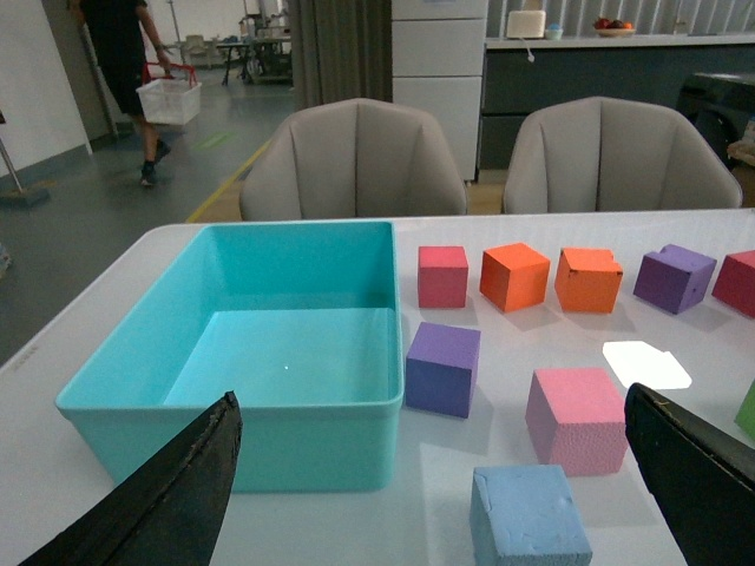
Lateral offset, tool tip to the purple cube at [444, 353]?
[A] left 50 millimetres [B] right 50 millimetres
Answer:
[B]
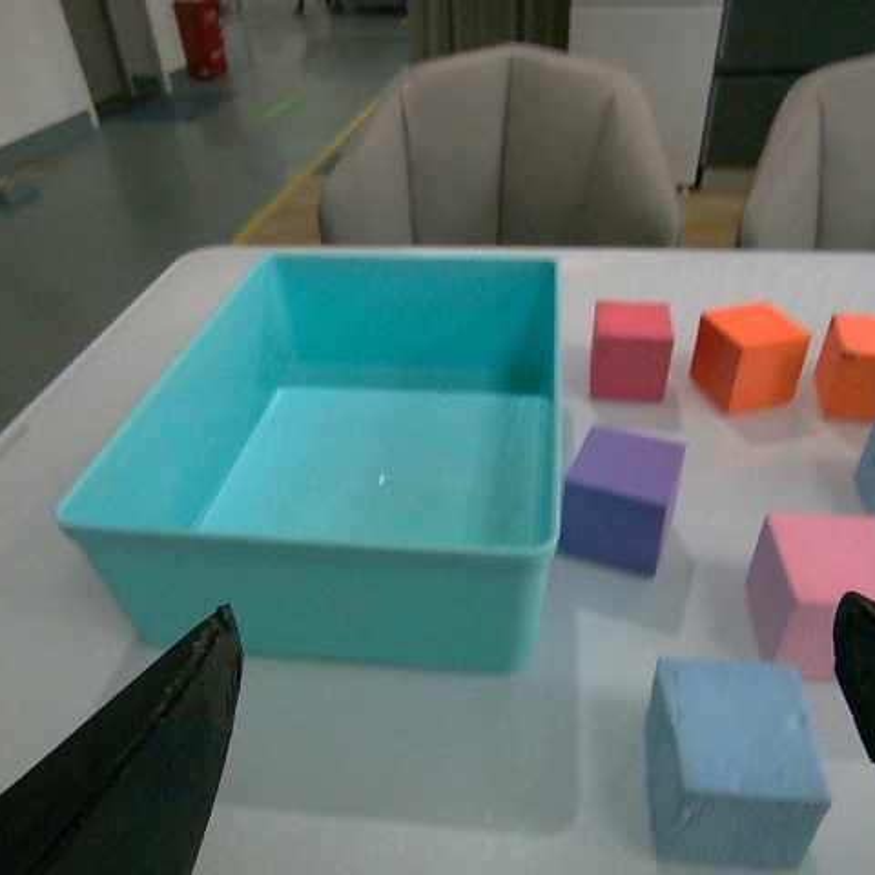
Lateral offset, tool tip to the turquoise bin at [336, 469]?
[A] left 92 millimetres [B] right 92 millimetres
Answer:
[A]
